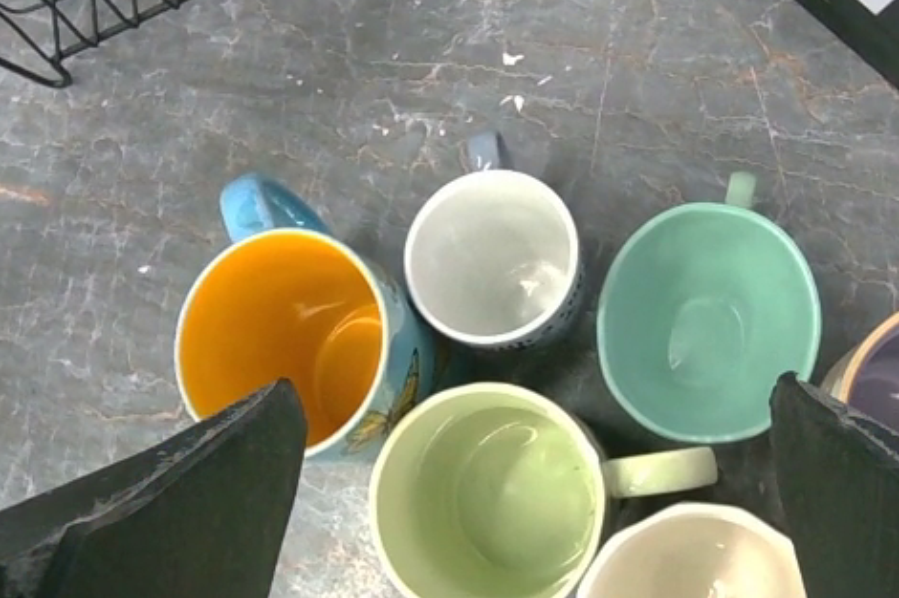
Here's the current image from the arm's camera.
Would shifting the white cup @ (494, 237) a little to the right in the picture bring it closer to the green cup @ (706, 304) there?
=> yes
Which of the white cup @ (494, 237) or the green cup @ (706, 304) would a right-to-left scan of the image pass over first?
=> the green cup
